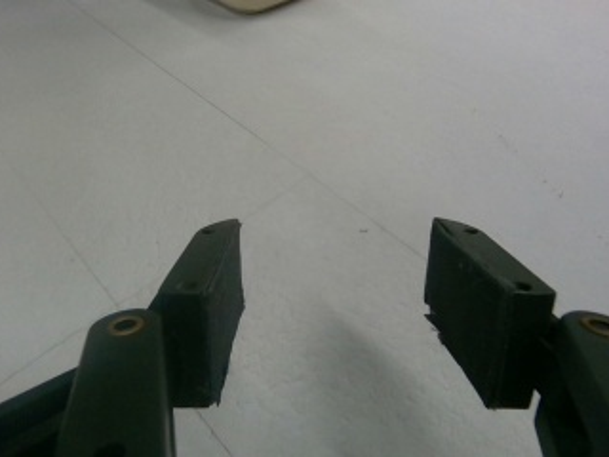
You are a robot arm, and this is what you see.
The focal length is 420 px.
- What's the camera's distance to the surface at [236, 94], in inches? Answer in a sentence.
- The camera sees the surface at [236, 94] at a depth of 8.6 inches.
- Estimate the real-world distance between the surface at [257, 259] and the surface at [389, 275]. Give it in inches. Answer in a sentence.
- The distance of the surface at [257, 259] from the surface at [389, 275] is about 1.9 inches.
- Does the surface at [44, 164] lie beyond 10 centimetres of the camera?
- yes
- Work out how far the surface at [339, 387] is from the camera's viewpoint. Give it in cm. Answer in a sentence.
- The z-distance from the camera to the surface at [339, 387] is 12.6 centimetres.
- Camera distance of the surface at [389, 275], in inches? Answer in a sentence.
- Relative to the camera, the surface at [389, 275] sits at a depth of 6.0 inches.
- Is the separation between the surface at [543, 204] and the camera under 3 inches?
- no
